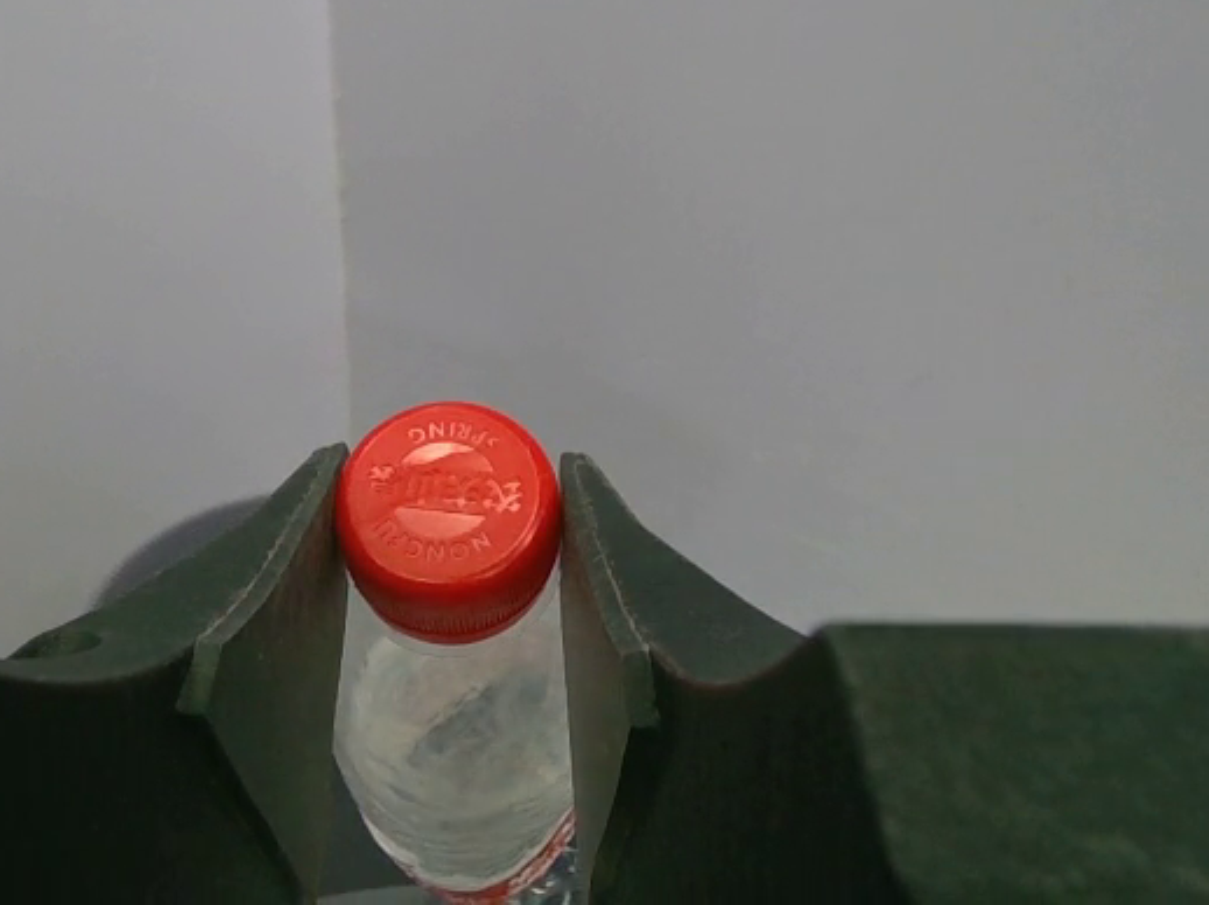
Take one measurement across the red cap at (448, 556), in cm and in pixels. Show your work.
Actual size ≈ 3.4 cm
Edges: (448, 402), (448, 642)
Apparent size = 642 - 402 = 240 px
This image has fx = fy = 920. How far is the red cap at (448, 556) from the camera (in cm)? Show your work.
Depth = focal length × actual size / apparent size = 920 × 3.4 / 240 = 13.0 cm
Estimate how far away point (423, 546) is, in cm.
12.0
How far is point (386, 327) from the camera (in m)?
0.59
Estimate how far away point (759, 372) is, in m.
0.46
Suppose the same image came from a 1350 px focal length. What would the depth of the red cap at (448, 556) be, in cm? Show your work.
Depth = focal length × actual size / apparent size = 1350 × 3.4 / 240 = 19.1 cm
